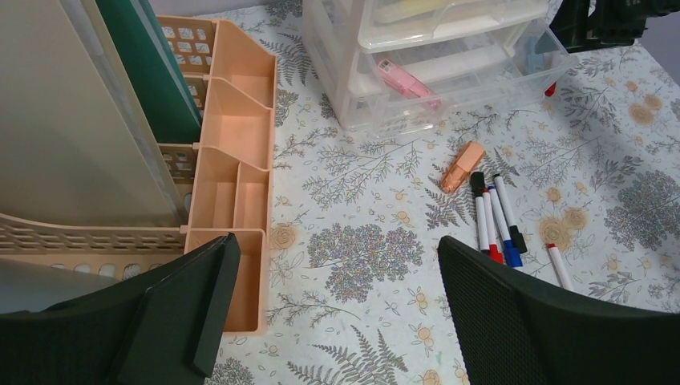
If someone at the camera is told to take the rightmost of the two, which do they pick, the marker at (516, 236) or the pink highlighter at (398, 78)? The marker.
With image rows numbered from the top starting at zero, is the row number of the marker at (516, 236) larger than that of the pink highlighter at (398, 78)? Yes.
To push the pink highlighter at (398, 78) toward the marker at (516, 236), should I put my hand on the left or right side of the pink highlighter at (398, 78), as seen from the camera? Left.
